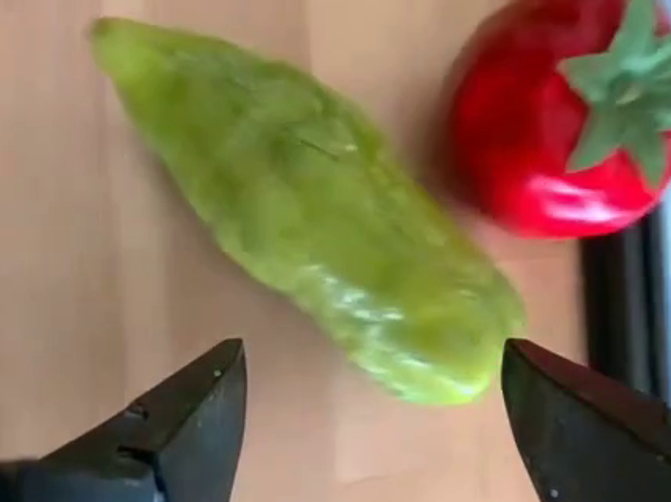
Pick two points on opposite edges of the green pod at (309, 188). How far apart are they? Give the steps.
Actual span ≈ 4.7 cm
Edges: (232, 258), (375, 130)
Span in the image = √((375 - 232)² + (258 - 130)²) = 192 px
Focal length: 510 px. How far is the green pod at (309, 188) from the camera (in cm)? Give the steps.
Distance = focal length × actual span / span in the image = 510 × 4.7 / 192 = 12.5 cm
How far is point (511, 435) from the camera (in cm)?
17.8
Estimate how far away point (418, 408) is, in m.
0.17
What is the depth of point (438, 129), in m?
0.17
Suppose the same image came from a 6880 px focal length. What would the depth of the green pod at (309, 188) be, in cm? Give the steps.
Distance = focal length × actual span / span in the image = 6880 × 4.7 / 192 = 168.4 cm
